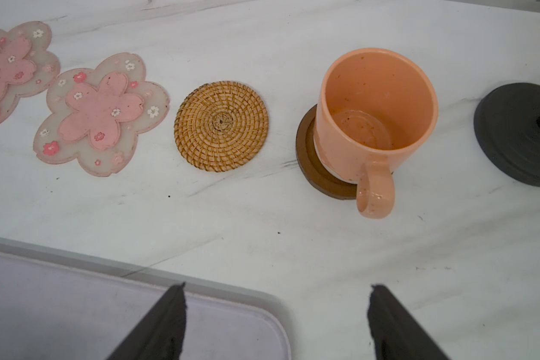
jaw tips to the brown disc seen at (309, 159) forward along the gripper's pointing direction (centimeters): 20.2
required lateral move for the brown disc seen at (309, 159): right
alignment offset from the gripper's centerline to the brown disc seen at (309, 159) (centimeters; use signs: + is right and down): (3.3, 6.1)
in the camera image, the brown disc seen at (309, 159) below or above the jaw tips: above
